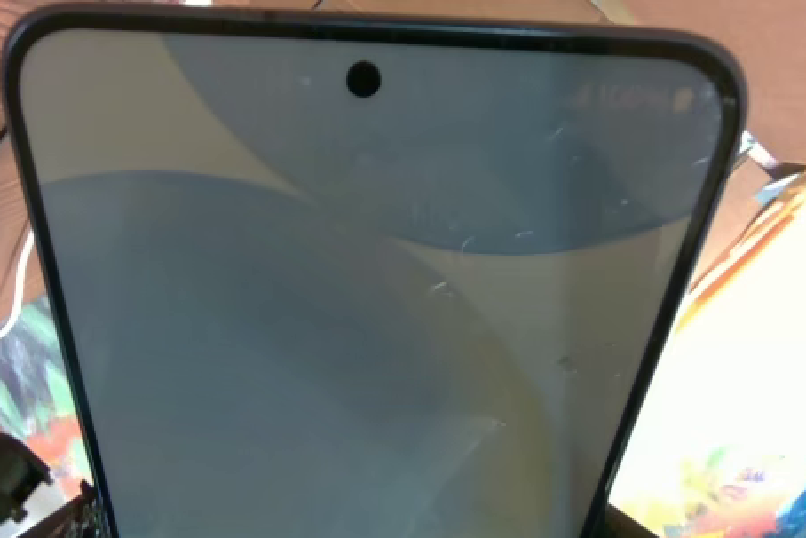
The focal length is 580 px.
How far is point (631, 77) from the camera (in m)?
0.061
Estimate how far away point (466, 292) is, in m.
0.073
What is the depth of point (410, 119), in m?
0.064
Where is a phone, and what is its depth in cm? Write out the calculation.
Location: (368, 320)
Endpoints: (56, 319), (665, 340)
Span in the image = √((665 - 56)² + (340 - 319)²) = 609 px
Real span ≈ 8.0 cm
Depth = focal length · real span / span in the image = 580 · 8.0 / 609 = 7.6 cm
